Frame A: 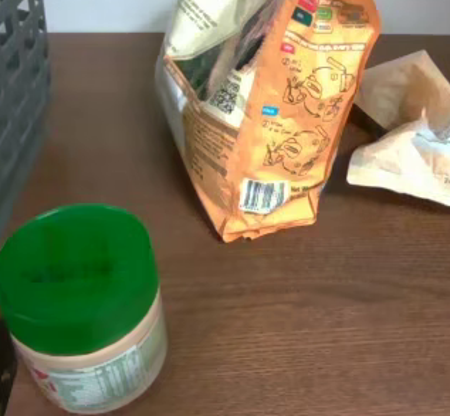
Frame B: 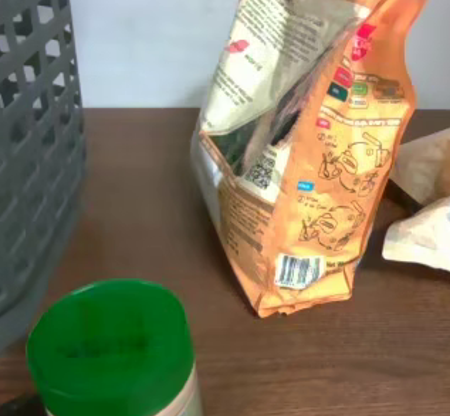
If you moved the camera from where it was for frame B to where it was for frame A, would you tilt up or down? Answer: down
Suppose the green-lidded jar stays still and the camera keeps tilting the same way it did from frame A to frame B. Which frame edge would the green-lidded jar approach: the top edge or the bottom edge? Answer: the bottom edge
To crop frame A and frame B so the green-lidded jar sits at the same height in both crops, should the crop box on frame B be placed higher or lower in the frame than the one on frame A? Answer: lower
